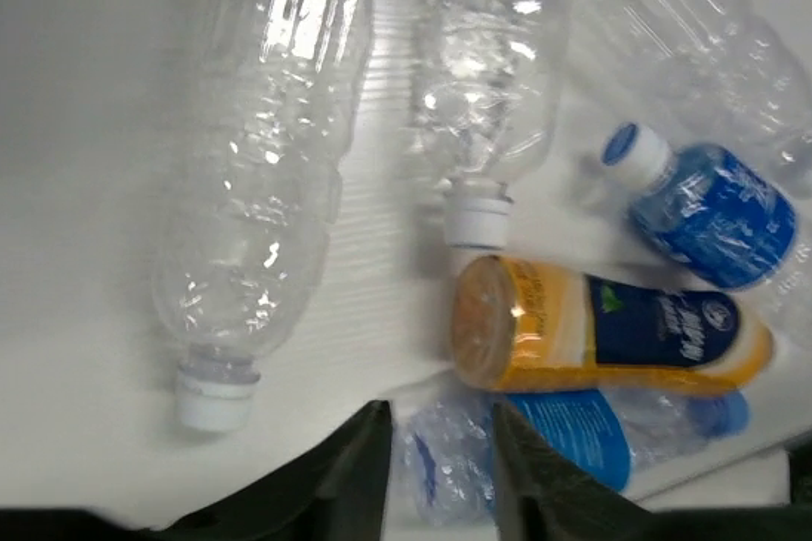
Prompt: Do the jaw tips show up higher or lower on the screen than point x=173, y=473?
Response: The jaw tips are higher in the frame.

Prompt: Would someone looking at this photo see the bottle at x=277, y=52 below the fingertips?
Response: No.

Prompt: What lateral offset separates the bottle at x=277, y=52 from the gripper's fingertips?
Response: Looks like 75 millimetres to the left.

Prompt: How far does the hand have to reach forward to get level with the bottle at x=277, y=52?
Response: Approximately 182 millimetres.

